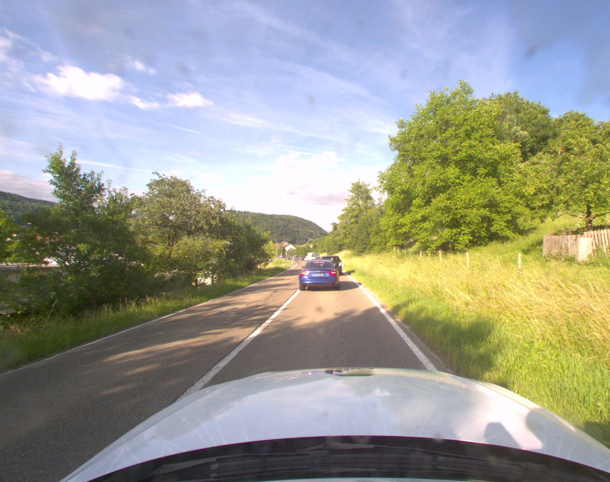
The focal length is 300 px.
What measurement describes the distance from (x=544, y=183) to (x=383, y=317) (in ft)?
31.0

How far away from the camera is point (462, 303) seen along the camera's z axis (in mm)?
7062

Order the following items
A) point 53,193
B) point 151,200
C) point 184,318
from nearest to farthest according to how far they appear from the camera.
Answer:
point 184,318 → point 53,193 → point 151,200

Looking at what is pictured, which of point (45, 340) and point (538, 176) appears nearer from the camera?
point (45, 340)

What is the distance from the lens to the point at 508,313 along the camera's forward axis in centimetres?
544

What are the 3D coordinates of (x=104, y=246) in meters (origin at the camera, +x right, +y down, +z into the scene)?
(-5.73, 0.20, 9.63)

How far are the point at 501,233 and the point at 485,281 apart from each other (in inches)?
531

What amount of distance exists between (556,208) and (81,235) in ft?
51.5

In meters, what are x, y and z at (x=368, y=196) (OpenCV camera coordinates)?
(11.71, -7.86, 52.70)

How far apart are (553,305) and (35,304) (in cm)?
1209

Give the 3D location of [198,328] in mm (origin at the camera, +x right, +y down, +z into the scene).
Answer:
(-2271, 1903, 6869)

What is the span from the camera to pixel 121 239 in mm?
10925

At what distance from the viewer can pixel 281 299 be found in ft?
36.1

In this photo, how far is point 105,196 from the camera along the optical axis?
10770 mm

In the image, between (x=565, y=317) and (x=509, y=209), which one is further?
(x=509, y=209)

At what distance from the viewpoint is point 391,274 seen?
15730mm

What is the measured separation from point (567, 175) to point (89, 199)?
17196mm

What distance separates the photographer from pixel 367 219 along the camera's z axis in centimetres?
4707

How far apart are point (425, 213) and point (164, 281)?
545 inches

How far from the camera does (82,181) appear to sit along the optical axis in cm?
1044

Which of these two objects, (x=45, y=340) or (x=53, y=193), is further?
(x=53, y=193)

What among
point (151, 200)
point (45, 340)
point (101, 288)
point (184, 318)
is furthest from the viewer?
point (151, 200)

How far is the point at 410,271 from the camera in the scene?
12487 millimetres
